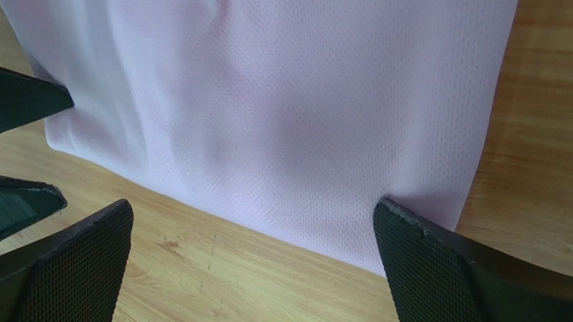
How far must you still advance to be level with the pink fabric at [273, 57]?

3.8 centimetres

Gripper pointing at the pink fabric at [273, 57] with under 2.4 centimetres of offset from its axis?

nope

